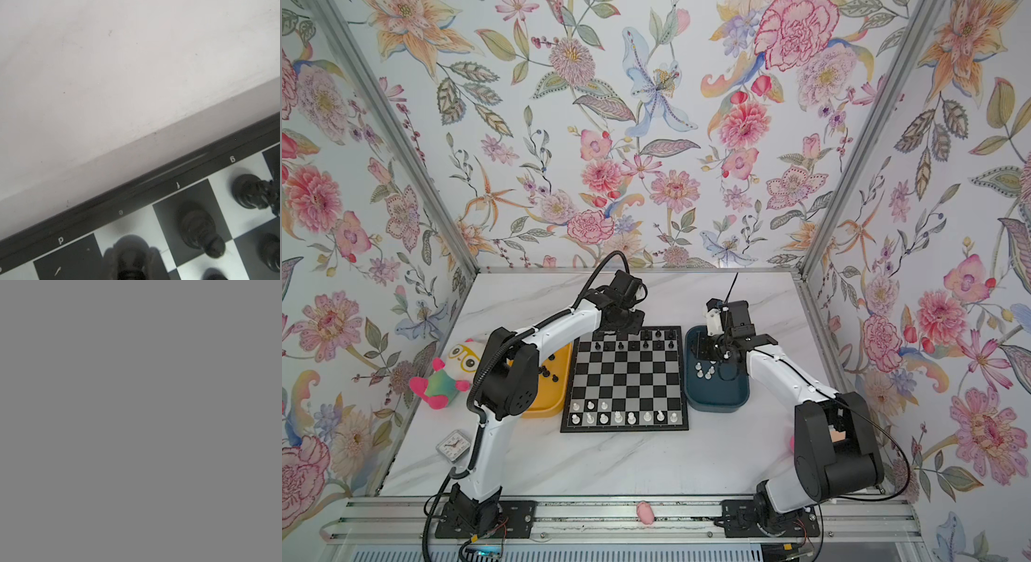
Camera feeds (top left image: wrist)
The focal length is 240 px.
The vector from the spot at pixel <258, 94> to the neighbour at <200, 227> has a length of 9.6 centimeters.
The real-world distance between the spot at pixel <43, 197> and the spot at pixel <205, 101> is approximately 12.2 centimeters.
From the look of it, the neighbour at <200, 227> is 12.9 centimeters from the camera.
In camera coordinates, the spot at pixel <205, 101> has a depth of 16.6 centimeters.
